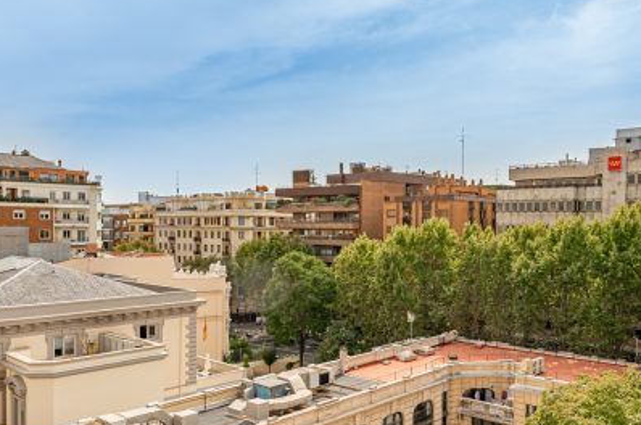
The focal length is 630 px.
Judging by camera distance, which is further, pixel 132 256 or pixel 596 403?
pixel 132 256

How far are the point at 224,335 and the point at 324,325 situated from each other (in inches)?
518

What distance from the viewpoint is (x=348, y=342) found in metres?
57.7

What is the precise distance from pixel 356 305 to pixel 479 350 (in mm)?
17280

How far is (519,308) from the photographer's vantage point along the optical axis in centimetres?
4546

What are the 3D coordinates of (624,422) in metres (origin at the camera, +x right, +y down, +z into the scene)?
(8.42, 5.85, 16.04)

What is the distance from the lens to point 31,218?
7716 centimetres

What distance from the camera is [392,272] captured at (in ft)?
178

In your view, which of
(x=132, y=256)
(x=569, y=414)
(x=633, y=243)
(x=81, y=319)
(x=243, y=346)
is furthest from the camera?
(x=243, y=346)

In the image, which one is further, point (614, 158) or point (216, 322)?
point (614, 158)

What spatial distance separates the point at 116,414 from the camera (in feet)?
90.7

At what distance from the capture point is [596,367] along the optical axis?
36443 mm

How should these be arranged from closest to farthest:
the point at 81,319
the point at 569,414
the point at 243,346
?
1. the point at 569,414
2. the point at 81,319
3. the point at 243,346

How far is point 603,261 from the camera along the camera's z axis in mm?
40016

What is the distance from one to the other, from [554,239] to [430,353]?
12.7 m

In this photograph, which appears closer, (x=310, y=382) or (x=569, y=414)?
(x=569, y=414)

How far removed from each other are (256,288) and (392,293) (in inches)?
1180

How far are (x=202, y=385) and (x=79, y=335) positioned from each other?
22.6ft

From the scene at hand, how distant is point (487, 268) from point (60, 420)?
1207 inches

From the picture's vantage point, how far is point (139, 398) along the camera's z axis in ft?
104

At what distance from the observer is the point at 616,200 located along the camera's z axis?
68791 mm

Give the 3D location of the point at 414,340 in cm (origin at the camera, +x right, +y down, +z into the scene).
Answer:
(703, 925, 4451)

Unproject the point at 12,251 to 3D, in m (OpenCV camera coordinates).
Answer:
(-23.46, 3.32, 55.69)
